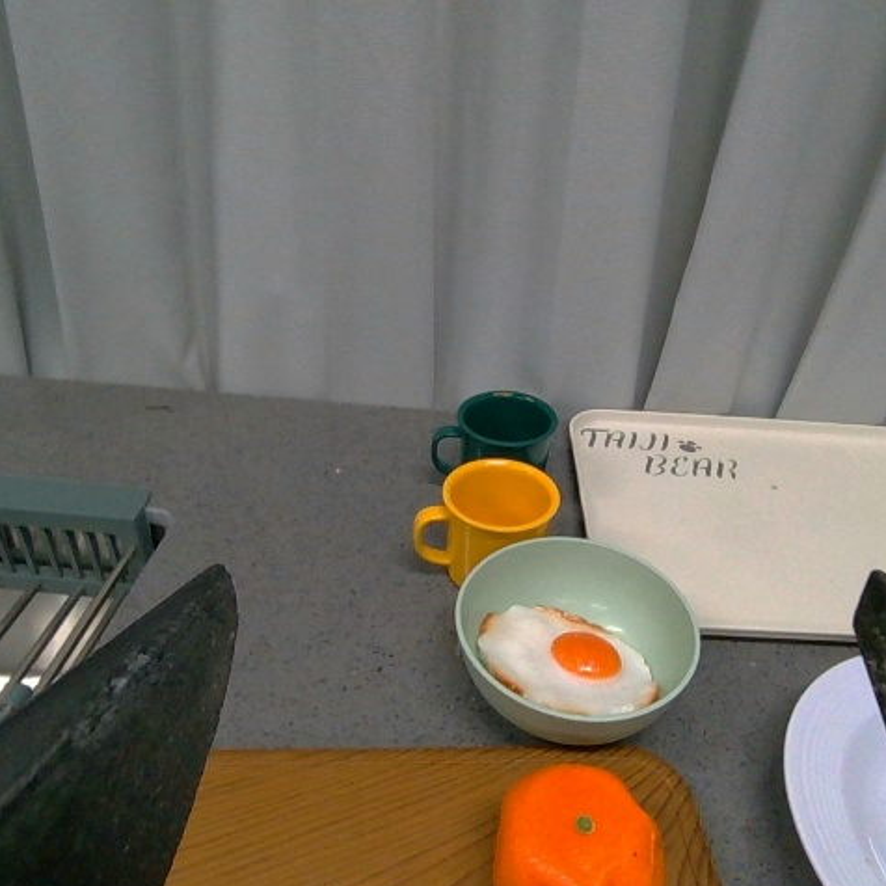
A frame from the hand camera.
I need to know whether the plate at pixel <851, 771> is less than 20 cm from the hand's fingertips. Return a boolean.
False
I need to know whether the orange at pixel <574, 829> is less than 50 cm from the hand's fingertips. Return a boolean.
True
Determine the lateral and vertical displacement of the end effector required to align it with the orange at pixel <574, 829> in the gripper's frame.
Right by 3.1 cm, down by 20.9 cm
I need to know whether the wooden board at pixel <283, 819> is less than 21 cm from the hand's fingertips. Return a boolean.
False
